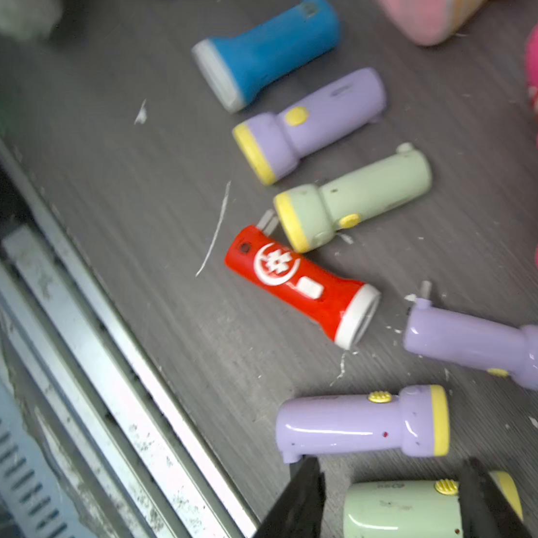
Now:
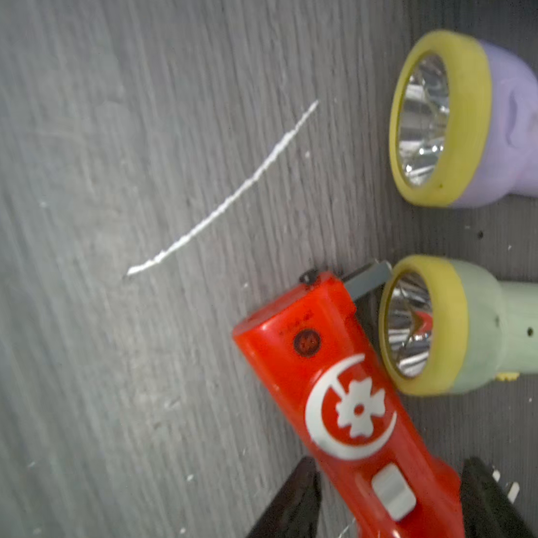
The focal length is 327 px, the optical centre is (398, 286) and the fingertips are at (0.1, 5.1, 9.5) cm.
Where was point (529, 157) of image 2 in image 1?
[285, 135]
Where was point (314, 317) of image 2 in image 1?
[244, 238]
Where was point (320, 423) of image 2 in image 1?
[262, 274]
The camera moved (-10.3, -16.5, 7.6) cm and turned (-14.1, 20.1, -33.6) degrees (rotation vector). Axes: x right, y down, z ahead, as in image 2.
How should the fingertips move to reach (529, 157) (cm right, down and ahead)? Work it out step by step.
Match in image 1: (285, 135)
Lens distortion: small
Corrected for the turn = (285, 135) rotated by (14.1, -20.1, 33.6) degrees = (283, -108)
Disparity in y = -108 - 157 = -265 px
Pixels from centre = -108 - 286 = -394 px
Depth = (focal length * move down - pixels from centre * move ahead) / disparity = (327 * (-16.5) - (-394) * 7.6) / (-265) = (-5395.5 - (-2994.4)) / (-265) = -2401.1 / (-265) = 9.1 cm
Right of the camera ~ 3.7 cm
Down from the camera ~ -3.4 cm
Offset = (right, down, depth) - fingertips = (3.7, -3.4, 9.1) - (0.1, 5.1, 9.5) = (3.6, -8.5, -0.4) cm
Between the fingers? no
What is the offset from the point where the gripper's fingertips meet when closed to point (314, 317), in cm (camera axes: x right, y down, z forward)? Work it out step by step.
Match in image 1: (244, 238)
Lens distortion: small
Corrected for the turn = (244, 238) rotated by (14.1, -20.1, 33.6) degrees = (153, -25)
Disparity in y = -25 - 317 = -342 px
Pixels from centre = -25 - 286 = -311 px
Depth = (focal length * move down - pixels from centre * move ahead) / disparity = (327 * (-16.5) - (-311) * 7.6) / (-342) = (-5395.5 - (-2363.6)) / (-342) = -3031.9 / (-342) = 8.9 cm
Right of the camera = (x - centre x) * depth / focal length = (314 - 398) * 8.9 / 327 = -2.3 cm
Down from the camera = (y - centre y) * depth / focal length = (317 - 286) * 8.9 / 327 = 0.8 cm
Offset = (right, down, depth) - fingertips = (-2.3, 0.8, 8.9) - (0.1, 5.1, 9.5) = (-2.4, -4.3, -0.6) cm
Between the fingers? no
